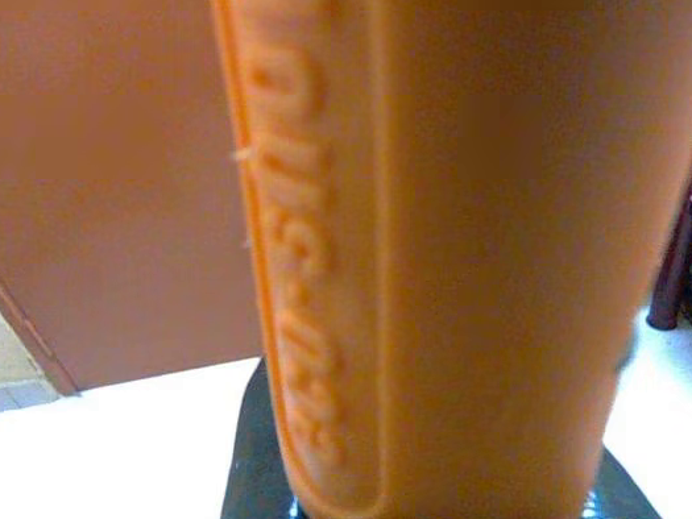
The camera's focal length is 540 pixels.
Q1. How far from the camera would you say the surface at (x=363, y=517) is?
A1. Roughly 69 mm.

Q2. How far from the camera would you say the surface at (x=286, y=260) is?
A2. Roughly 61 mm.

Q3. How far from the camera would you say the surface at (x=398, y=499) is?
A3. Roughly 67 mm.

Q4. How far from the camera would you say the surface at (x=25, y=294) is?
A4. Roughly 1054 mm.

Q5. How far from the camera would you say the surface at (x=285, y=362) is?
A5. Roughly 69 mm.

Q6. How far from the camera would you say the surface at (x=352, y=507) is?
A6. Roughly 69 mm.

